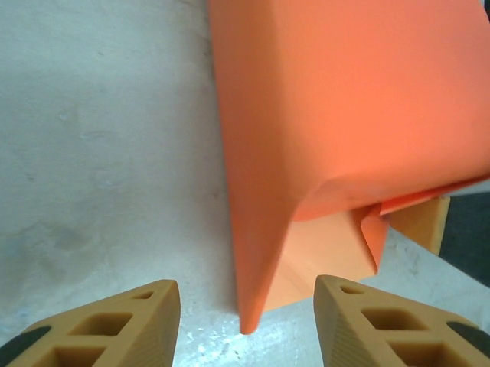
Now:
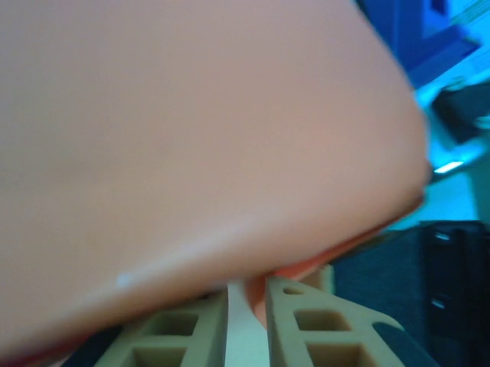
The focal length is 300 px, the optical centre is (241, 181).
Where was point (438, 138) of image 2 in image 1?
out of view
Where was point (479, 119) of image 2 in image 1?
out of view
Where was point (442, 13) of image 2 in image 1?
out of view
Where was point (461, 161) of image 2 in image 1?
out of view
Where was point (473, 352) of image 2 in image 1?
out of view
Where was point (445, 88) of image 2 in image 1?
out of view
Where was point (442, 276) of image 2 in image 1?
out of view
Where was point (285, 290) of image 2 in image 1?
on the gripper
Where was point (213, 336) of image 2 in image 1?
on the gripper
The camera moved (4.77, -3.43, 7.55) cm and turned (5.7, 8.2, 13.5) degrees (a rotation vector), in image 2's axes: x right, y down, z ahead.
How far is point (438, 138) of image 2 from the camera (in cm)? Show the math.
Same point in image 1: out of view, so can't triangulate
Estimated depth ≈ 12.3 cm
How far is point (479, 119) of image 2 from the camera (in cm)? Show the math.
Same point in image 1: out of view, so can't triangulate
Estimated depth ≈ 11.5 cm
